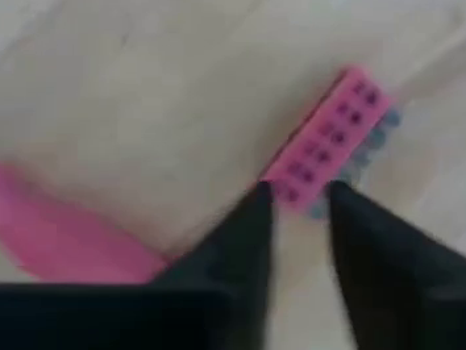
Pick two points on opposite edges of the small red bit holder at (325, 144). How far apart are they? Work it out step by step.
Physical size ≈ 1.9 cm
Edges: (303, 121), (350, 160)
Size in the image = √((350 - 303)² + (160 - 121)²) = 61 px
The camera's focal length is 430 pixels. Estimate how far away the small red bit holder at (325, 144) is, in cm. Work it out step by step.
Depth = focal length × physical size / size in the image = 430 × 1.9 / 61 = 13.4 cm
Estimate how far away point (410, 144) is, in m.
0.148
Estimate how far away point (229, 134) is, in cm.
14.1
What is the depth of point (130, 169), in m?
0.140
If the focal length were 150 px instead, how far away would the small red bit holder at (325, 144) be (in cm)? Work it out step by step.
Depth = focal length × physical size / size in the image = 150 × 1.9 / 61 = 4.7 cm
